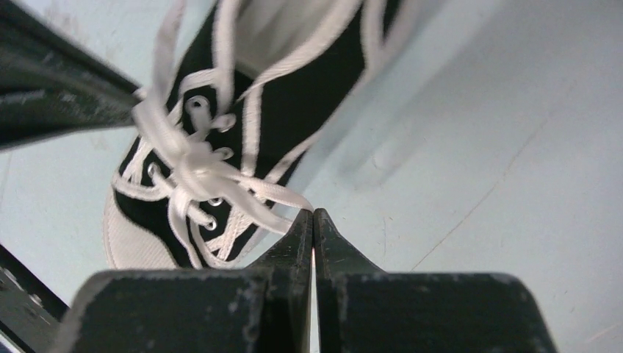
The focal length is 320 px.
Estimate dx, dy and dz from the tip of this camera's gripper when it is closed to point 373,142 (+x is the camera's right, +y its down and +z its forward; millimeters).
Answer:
(37, -39, 45)

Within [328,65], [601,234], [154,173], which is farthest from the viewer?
[601,234]

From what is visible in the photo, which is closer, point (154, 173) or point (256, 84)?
point (256, 84)

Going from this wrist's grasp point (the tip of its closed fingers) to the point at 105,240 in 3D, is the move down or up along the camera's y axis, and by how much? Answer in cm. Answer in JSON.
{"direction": "down", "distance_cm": 2.0}

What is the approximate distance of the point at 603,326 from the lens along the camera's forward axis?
0.643 ft

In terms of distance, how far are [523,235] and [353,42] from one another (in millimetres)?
159

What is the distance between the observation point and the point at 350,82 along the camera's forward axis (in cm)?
14.1

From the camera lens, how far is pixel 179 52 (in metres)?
0.20

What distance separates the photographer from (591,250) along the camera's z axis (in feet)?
0.62

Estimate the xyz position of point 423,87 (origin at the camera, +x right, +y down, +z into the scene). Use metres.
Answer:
(0.064, -0.053, 0.186)

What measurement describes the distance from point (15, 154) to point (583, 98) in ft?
1.23

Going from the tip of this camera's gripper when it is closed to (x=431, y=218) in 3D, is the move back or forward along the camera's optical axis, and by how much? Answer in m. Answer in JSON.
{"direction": "forward", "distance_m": 0.049}

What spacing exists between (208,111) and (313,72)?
0.161ft

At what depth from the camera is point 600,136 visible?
0.586 ft

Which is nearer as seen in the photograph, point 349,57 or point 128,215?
point 349,57

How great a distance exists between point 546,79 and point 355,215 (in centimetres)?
13.5

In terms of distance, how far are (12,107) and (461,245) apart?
9.09 inches

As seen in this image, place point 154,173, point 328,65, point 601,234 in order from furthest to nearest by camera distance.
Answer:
point 601,234, point 154,173, point 328,65

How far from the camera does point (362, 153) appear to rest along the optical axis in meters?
0.20

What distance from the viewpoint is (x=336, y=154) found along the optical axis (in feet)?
0.65

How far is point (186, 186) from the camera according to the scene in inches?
5.28

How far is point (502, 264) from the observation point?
197 mm

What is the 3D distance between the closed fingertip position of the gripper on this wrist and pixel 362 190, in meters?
0.06

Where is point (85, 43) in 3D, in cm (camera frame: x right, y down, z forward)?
(-15.1, -8.8, 20.6)

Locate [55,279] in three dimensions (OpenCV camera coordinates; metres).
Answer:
(-0.199, 0.079, 0.240)

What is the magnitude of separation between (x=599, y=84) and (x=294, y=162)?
0.575 feet

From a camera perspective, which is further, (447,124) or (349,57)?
(447,124)
